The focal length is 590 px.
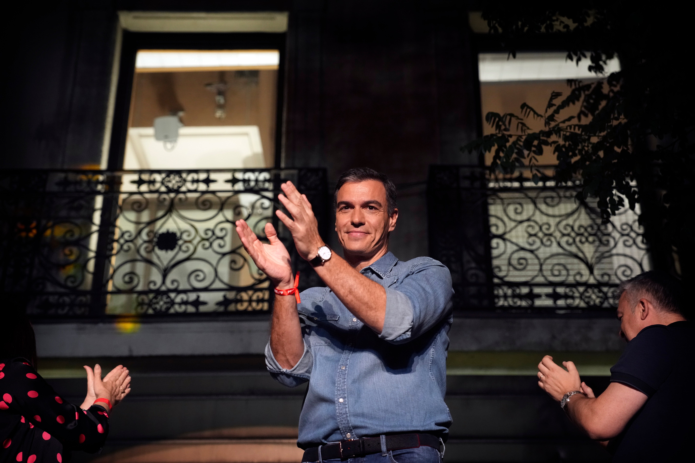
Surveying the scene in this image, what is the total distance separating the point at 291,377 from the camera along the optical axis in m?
2.24

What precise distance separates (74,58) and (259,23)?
8.40 ft

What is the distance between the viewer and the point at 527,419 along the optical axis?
19.9ft

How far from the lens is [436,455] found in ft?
6.06

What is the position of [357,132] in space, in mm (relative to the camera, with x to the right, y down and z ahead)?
(130, -1274, 7586)

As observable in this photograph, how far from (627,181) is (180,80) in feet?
20.2

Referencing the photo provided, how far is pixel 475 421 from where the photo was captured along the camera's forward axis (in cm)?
606

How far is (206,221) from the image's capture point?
6.74 metres

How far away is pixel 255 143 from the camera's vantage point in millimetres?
8008

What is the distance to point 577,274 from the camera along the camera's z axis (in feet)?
21.7

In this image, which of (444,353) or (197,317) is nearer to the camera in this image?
(444,353)

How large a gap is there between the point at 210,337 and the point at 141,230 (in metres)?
1.48

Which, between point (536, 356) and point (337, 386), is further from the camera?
point (536, 356)

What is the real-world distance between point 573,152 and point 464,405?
10.1 ft

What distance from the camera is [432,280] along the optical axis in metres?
2.02

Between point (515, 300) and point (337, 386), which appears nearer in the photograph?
point (337, 386)

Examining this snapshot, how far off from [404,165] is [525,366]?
110 inches

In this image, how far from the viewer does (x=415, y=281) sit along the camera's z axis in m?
1.99

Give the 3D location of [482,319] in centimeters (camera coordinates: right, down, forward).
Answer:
(140, 92, 612)

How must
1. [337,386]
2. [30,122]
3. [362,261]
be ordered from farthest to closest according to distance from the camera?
[30,122], [362,261], [337,386]

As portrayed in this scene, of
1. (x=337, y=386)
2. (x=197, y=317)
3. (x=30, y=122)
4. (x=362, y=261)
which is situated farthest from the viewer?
(x=30, y=122)

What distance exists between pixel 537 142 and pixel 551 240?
7.48 feet

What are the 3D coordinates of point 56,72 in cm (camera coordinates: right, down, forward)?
(-387, -211, 782)
